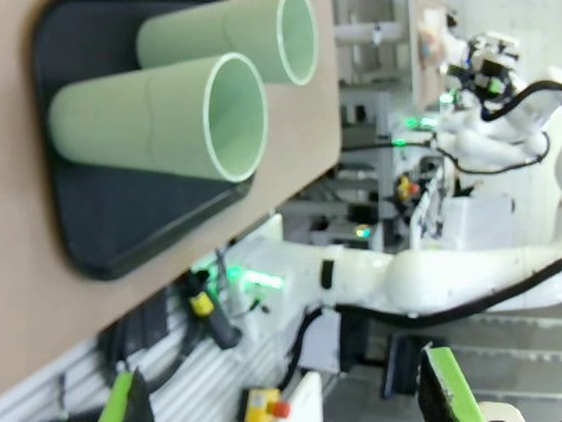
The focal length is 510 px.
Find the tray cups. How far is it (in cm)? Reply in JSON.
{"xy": [160, 114], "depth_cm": 32.0}
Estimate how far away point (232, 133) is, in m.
0.38
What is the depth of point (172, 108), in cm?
31.4
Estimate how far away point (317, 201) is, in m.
3.00
